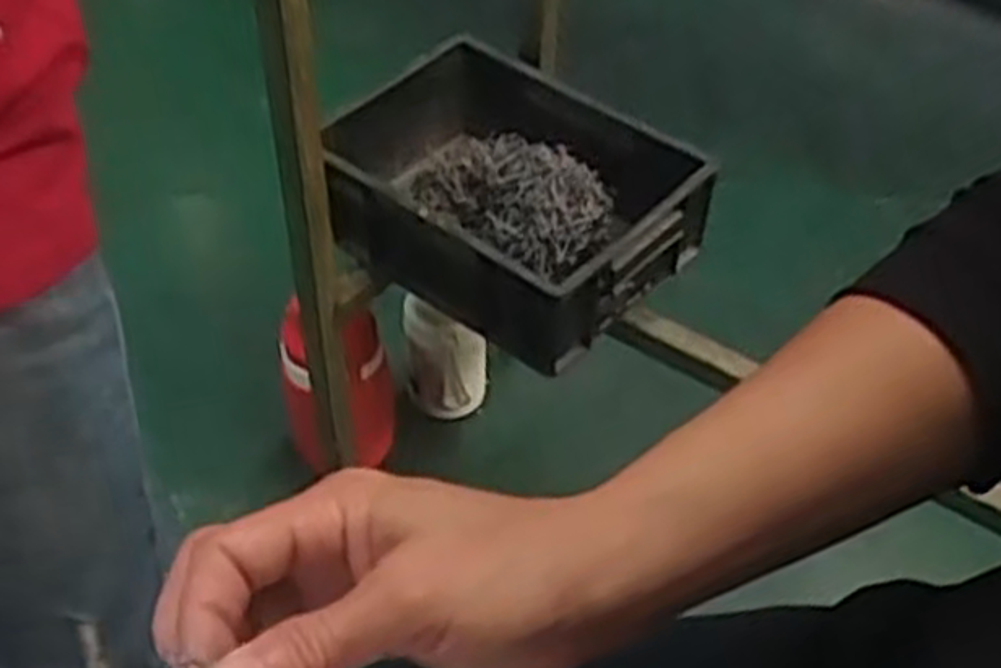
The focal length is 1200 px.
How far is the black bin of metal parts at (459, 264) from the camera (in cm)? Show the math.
Edges: (351, 107), (656, 287)
Actual span ≈ 35.4 cm
Apparent span = √((656 − 351)² + (287 − 107)²) = 354 px
Distance = focal length × actual span ÷ apparent span = 1200 × 35.4 ÷ 354 = 120.0 cm
